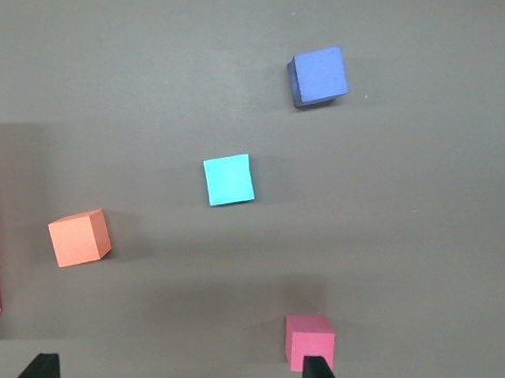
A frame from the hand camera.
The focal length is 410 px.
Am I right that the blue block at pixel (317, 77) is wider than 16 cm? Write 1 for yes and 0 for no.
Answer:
0
